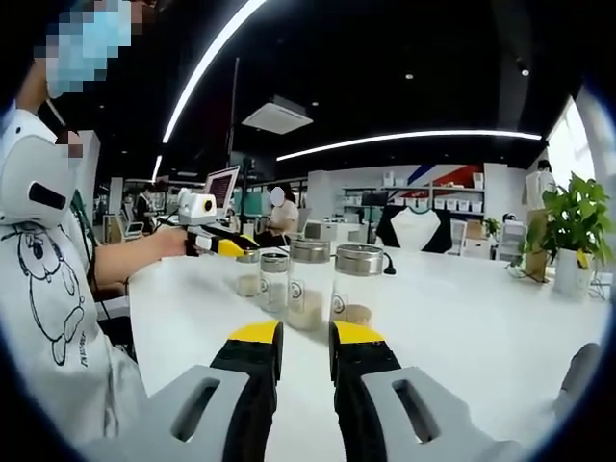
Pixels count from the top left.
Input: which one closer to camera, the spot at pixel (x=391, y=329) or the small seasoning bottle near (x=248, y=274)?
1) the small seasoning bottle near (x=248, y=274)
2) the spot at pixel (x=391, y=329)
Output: 2)
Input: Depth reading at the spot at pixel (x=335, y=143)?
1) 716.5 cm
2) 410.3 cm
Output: 2)
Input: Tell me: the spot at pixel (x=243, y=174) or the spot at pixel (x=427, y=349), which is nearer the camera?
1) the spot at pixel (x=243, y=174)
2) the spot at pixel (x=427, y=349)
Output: 2)
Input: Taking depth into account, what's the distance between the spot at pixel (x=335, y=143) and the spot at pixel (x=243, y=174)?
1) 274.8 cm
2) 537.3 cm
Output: 1)
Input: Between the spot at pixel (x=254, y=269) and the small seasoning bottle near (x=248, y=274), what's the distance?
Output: 1.8 cm.
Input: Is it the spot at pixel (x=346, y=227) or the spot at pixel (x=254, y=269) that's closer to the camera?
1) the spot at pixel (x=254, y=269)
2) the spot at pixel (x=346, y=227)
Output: 1)
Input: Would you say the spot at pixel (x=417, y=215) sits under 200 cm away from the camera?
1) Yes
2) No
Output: 1)
